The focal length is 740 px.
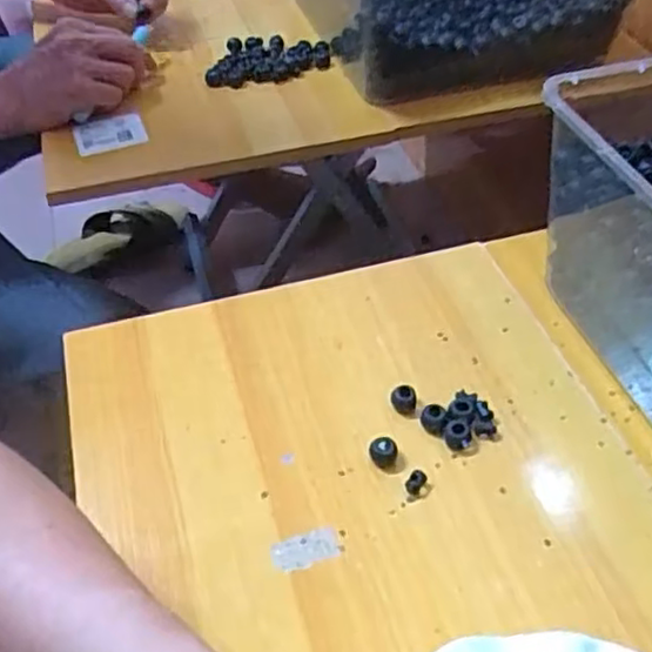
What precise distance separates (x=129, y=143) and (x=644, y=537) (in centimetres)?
49.1

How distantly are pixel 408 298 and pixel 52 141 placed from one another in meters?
0.35

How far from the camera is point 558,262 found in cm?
48.7

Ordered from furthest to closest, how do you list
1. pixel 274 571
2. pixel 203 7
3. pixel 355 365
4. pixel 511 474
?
pixel 203 7
pixel 355 365
pixel 511 474
pixel 274 571

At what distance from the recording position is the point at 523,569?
380 millimetres

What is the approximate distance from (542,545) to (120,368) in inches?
10.23

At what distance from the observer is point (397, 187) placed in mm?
1423

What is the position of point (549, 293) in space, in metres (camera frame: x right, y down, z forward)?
(0.148, -0.023, 0.496)

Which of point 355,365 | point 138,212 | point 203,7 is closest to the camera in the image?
point 355,365

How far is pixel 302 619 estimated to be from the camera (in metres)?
0.36

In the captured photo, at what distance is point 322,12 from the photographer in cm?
80.6

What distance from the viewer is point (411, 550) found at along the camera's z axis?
38.8 cm

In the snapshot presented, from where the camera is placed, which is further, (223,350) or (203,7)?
(203,7)

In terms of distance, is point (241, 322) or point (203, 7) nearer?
point (241, 322)

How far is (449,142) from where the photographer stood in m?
1.39

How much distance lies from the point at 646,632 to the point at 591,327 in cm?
18.4

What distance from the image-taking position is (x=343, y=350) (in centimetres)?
47.4

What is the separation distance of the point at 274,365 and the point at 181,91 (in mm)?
347

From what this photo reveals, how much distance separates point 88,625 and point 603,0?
658 millimetres

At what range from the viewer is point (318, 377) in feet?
1.51

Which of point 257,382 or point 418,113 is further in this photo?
point 418,113

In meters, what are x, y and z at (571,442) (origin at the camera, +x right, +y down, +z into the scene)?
(0.140, 0.065, 0.431)

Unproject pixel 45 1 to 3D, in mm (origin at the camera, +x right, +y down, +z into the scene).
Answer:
(-306, -353, 782)
